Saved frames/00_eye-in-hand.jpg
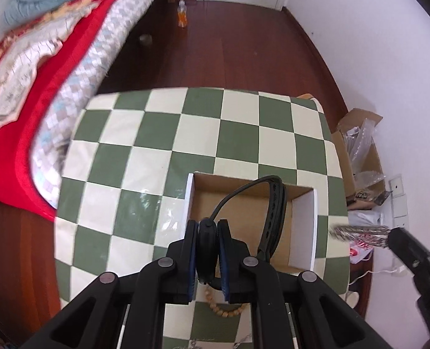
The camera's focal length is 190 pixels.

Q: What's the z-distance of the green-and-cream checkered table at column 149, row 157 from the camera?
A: I'd estimate 312 millimetres.
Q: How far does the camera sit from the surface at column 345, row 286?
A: It's roughly 262 millimetres from the lens.
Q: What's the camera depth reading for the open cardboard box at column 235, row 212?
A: 294 millimetres or so.
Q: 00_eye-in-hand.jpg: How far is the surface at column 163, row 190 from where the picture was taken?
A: Close to 296 millimetres.
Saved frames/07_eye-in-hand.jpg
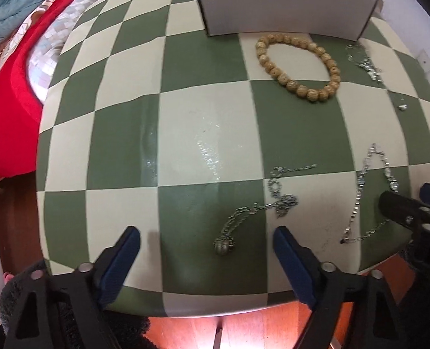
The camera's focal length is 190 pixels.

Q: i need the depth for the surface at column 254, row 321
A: It's 477 millimetres away.
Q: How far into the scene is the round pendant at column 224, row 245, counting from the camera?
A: 120 millimetres.
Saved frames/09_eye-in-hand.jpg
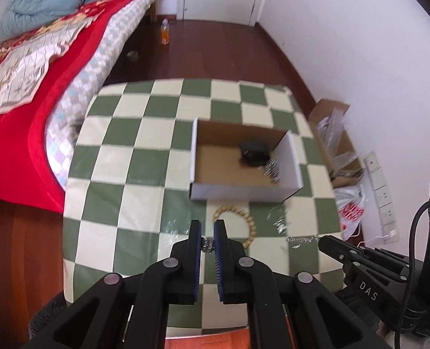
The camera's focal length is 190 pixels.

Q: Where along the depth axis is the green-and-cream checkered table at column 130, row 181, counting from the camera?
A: Approximately 318 millimetres.
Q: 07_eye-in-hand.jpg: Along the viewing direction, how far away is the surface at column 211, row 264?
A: Somewhere near 119 millimetres.
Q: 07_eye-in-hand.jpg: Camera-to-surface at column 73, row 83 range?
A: 171 millimetres, roughly.
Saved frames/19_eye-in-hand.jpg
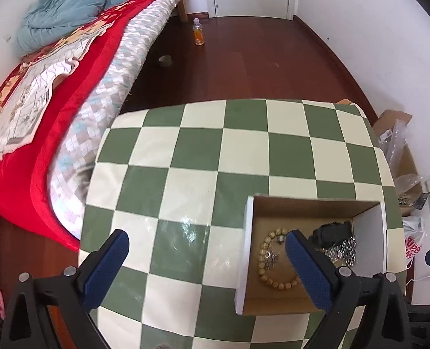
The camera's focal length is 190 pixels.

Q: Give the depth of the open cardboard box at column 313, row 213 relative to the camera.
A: About 218 millimetres from the camera.
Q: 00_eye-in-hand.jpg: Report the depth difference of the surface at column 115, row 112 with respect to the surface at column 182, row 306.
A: Roughly 95 millimetres farther from the camera.
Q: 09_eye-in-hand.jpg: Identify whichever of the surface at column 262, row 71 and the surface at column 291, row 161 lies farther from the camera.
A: The farther one is the surface at column 262, row 71.
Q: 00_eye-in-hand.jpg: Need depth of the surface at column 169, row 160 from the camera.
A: I'd say 313 millimetres.
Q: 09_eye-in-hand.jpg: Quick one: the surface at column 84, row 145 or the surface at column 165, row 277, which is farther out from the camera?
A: Farther: the surface at column 84, row 145
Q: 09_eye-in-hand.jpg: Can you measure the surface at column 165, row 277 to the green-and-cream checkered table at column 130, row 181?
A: Around 289 millimetres, point to point.
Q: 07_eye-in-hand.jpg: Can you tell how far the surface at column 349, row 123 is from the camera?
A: I'd estimate 121 millimetres.
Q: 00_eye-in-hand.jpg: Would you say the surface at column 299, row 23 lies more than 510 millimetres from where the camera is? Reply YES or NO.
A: YES
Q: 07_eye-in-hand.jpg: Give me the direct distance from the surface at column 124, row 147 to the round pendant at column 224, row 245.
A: The distance is about 109 millimetres.
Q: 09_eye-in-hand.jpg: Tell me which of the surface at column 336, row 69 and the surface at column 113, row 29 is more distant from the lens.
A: The surface at column 336, row 69 is the more distant one.
